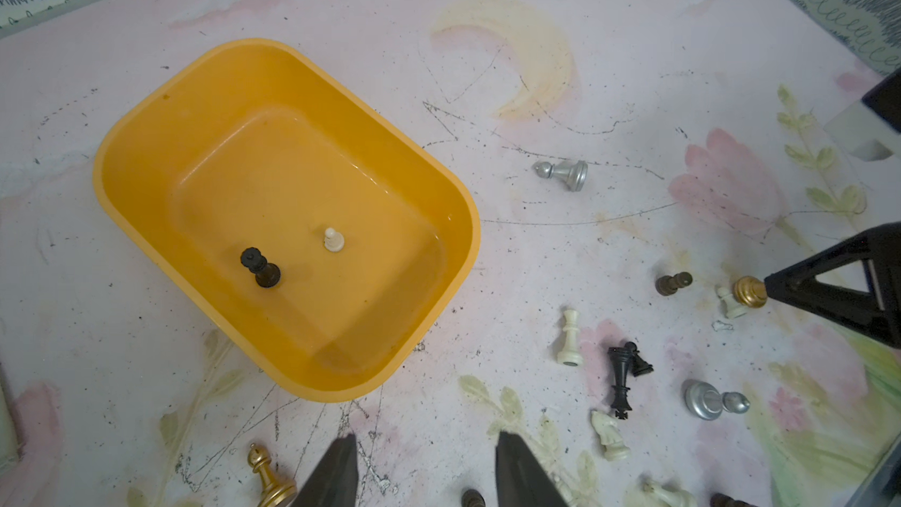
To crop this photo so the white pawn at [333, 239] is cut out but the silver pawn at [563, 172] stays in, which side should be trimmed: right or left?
left
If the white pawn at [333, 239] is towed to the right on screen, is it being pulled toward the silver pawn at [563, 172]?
yes
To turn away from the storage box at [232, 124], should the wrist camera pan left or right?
right
